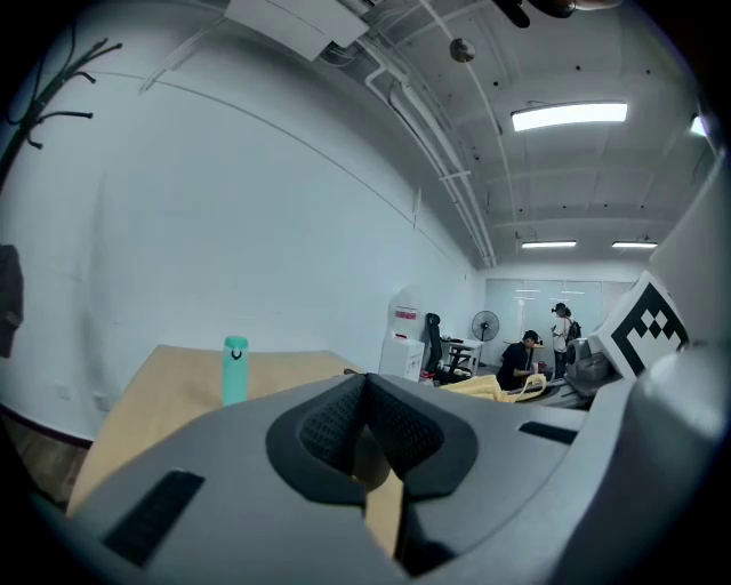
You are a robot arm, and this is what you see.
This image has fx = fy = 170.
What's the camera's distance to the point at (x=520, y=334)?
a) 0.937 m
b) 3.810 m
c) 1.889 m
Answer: b)
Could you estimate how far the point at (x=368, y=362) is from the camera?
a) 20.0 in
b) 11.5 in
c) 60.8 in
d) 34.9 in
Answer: c)
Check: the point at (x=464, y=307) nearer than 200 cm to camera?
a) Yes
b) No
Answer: b)
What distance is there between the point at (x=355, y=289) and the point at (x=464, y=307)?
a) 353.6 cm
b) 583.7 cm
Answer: a)
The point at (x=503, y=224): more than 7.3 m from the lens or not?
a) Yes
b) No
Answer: b)
